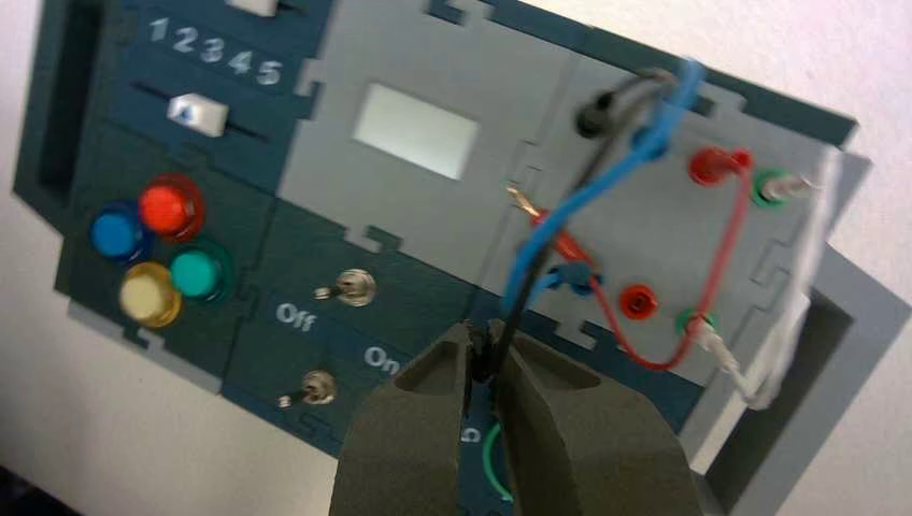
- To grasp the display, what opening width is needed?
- 25 millimetres
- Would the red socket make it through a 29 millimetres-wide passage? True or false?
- True
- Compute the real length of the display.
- 51 millimetres
